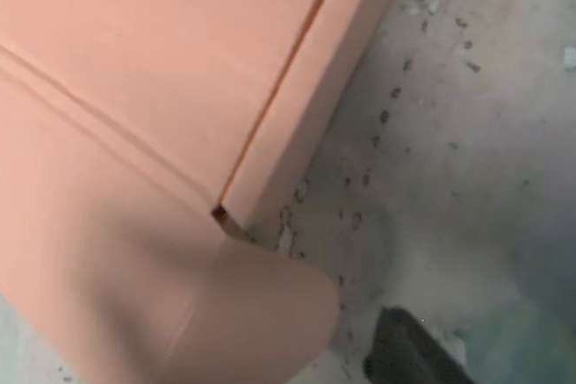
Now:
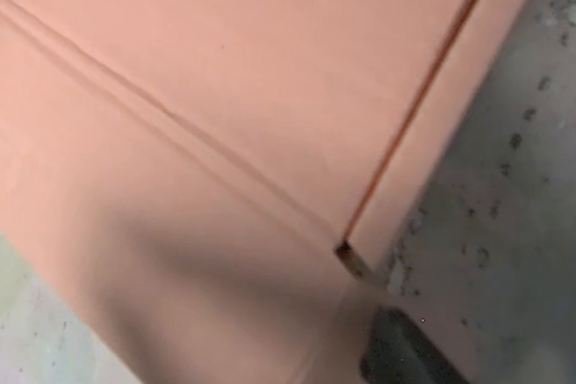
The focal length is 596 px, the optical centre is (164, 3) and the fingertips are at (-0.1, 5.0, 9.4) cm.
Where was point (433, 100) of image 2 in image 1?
[292, 79]
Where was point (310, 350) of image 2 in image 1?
[191, 301]
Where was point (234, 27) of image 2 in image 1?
[130, 18]
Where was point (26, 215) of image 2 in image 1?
out of view
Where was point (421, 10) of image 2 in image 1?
[284, 1]
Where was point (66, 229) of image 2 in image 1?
out of view
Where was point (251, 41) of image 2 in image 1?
[144, 30]
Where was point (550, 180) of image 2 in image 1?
[411, 150]
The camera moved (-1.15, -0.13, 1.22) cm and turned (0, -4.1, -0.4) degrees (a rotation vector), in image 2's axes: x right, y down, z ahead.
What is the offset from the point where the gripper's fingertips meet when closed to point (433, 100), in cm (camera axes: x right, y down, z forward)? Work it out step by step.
Match in image 1: (292, 79)
Lens distortion: small
With the camera's turn undone = (292, 79) rotated by (0, 4.1, 0.4) degrees = (337, 81)
Parallax in x = 337 - 433 = -96 px
Pixels from centre = 337 - 164 = 173 px
Depth = (focal length * move right - pixels from centre * move ahead) / parallax = (596 * (-1.15) - 173 * 1.22) / (-96) = (-685.4 - 211.06) / (-96) = -896.46 / (-96) = 9.3 cm
Right of the camera = (x - centre x) * depth / focal length = (433 - 164) * 9.3 / 596 = 4.2 cm
Down from the camera = (y - centre y) * depth / focal length = (100 - 3) * 9.3 / 596 = 1.5 cm
Offset = (right, down, depth) - fingertips = (4.2, 1.5, 9.3) - (-0.1, 5.0, 9.4) = (4.3, -3.5, -0.1) cm
Between the fingers? no
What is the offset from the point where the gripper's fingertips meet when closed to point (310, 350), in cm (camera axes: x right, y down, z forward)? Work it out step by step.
Match in image 1: (191, 301)
Lens distortion: small
With the camera's turn undone = (191, 301) rotated by (0, 4.1, 0.4) degrees = (232, 303)
Parallax in x = 232 - 310 = -78 px
Pixels from centre = 232 - 164 = 68 px
Depth = (focal length * move right - pixels from centre * move ahead) / parallax = (596 * (-1.15) - 68 * 1.22) / (-78) = (-685.4 - 82.96) / (-78) = -768.36 / (-78) = 9.9 cm
Right of the camera: about 2.4 cm
Down from the camera: about 5.3 cm
Offset = (right, down, depth) - fingertips = (2.4, 5.3, 9.9) - (-0.1, 5.0, 9.4) = (2.5, 0.3, 0.5) cm
Between the fingers? maybe
